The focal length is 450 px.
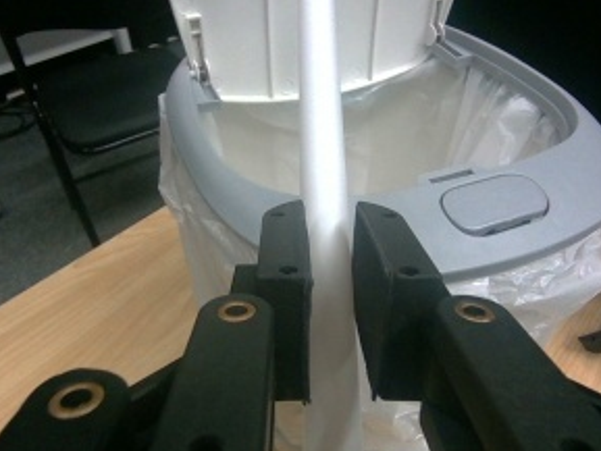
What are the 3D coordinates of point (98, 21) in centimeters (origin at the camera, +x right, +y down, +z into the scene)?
(-36.4, -36.8, 80.1)

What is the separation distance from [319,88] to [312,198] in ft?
0.11

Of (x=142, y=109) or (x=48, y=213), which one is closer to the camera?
(x=142, y=109)

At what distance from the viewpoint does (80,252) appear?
125.1 cm

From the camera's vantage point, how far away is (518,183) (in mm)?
169

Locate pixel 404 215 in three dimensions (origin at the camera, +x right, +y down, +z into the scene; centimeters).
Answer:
(3.5, -0.4, 15.6)

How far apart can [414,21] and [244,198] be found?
0.590 feet

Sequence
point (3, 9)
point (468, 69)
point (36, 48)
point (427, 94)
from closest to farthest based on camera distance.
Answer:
point (468, 69), point (427, 94), point (3, 9), point (36, 48)

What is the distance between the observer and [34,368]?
37.5cm

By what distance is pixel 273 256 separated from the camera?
0.273ft

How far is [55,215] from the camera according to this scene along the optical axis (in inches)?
53.44

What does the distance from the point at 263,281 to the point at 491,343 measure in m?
0.04

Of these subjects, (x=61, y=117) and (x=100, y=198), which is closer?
(x=61, y=117)

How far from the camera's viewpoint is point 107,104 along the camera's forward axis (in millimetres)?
1010

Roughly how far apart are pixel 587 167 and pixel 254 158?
196 mm

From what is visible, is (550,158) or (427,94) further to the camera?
(427,94)

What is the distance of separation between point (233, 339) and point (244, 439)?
0.02 metres

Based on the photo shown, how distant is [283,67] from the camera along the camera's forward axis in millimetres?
256

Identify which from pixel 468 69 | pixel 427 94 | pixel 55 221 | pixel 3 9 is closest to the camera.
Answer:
pixel 468 69

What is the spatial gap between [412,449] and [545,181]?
0.512 ft

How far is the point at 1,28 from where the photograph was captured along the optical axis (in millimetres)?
733

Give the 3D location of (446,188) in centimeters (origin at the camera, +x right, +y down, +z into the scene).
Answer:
(5.2, -1.3, 16.4)

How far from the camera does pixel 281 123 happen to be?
0.30 metres
